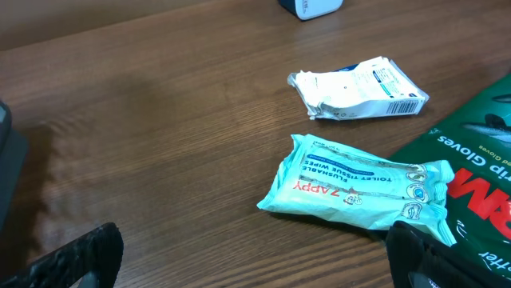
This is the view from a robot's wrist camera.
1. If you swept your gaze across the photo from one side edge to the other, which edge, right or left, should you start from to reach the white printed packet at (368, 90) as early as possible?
right
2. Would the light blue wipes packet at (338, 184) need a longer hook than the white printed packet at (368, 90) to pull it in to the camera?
no
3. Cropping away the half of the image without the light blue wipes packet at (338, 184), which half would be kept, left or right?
right
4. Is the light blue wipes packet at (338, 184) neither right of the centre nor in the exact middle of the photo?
no
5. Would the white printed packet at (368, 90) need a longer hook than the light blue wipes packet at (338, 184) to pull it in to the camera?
yes
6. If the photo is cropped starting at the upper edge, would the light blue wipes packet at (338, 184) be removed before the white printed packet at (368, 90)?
no
